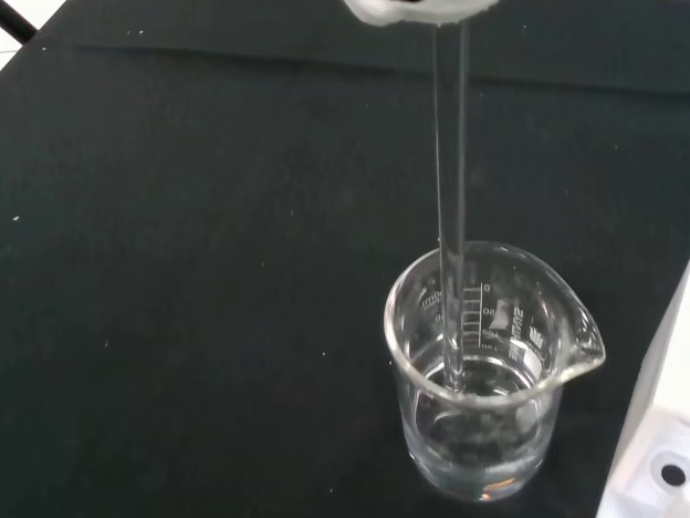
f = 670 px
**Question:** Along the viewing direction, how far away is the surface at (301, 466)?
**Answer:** 0.310 metres

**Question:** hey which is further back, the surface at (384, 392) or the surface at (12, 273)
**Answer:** The surface at (12, 273)

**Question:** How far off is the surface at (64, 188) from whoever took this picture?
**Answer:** 0.445 metres

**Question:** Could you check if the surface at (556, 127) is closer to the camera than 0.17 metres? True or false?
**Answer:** False

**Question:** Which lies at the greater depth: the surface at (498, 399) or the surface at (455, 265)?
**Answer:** The surface at (455, 265)

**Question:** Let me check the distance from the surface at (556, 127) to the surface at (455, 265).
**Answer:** 0.209 metres

